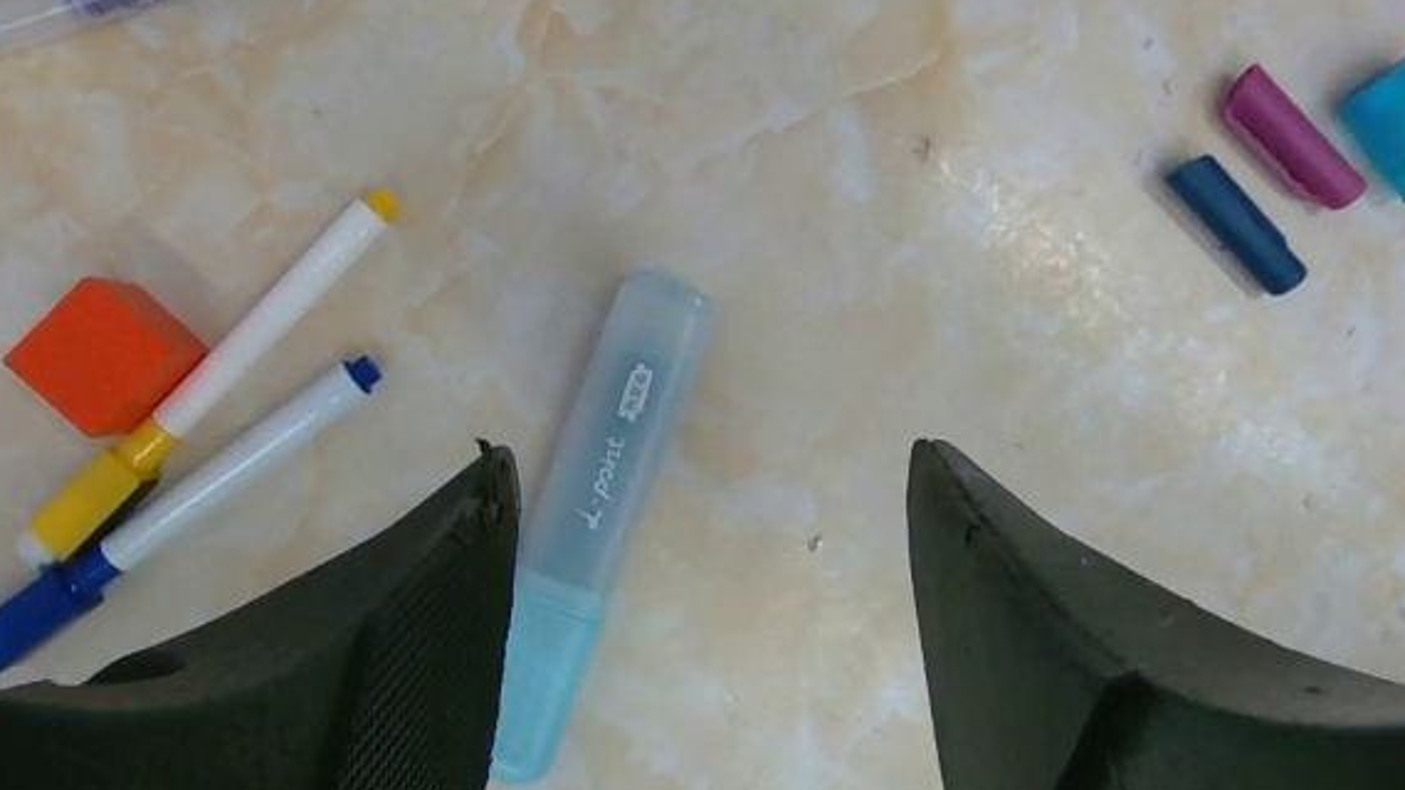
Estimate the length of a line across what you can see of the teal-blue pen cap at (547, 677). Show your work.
Real span ≈ 4.3 cm
Endpoints: (532, 782), (561, 586)
Span in the image = √((561 − 532)² + (782 − 586)²) = 198 px
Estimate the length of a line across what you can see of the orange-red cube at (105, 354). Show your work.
Real span ≈ 2.8 cm
Endpoints: (54, 307), (156, 401)
Span in the image = √((156 − 54)² + (401 − 307)²) = 139 px
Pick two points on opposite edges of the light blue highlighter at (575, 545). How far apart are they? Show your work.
Real span ≈ 11.6 cm
Endpoints: (491, 770), (675, 280)
Span in the image = √((675 − 491)² + (770 − 280)²) = 523 px
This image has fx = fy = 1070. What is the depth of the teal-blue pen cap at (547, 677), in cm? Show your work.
Depth = focal length × real span / span in the image = 1070 × 4.3 / 198 = 23.2 cm
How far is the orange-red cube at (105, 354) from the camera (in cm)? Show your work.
Depth = focal length × real span / span in the image = 1070 × 2.8 / 139 = 21.6 cm
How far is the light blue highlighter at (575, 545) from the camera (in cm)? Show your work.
Depth = focal length × real span / span in the image = 1070 × 11.6 / 523 = 23.7 cm
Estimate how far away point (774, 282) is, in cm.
26.1
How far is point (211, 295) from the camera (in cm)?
24.9
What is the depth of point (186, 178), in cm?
25.0
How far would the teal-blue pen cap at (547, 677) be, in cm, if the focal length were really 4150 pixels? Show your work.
Depth = focal length × real span / span in the image = 4150 × 4.3 / 198 = 90.1 cm
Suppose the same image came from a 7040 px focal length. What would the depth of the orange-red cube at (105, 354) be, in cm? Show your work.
Depth = focal length × real span / span in the image = 7040 × 2.8 / 139 = 141.8 cm
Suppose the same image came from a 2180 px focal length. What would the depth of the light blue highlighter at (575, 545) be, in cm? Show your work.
Depth = focal length × real span / span in the image = 2180 × 11.6 / 523 = 48.4 cm
